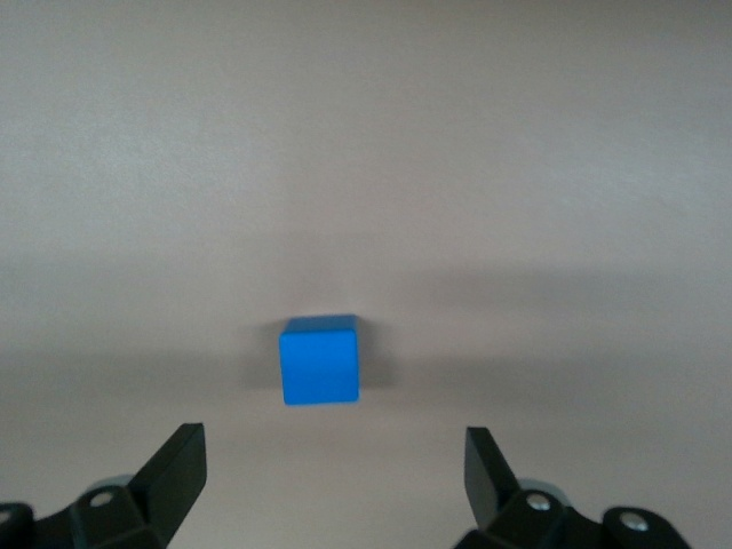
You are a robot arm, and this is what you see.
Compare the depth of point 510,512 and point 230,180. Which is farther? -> The farther one is point 230,180.
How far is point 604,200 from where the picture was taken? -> Looks like 32.1 centimeters.
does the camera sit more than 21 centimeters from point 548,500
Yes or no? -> No
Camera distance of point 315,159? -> It's roughly 31.3 centimeters from the lens.
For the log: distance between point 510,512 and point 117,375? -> That's roughly 32.2 centimeters.
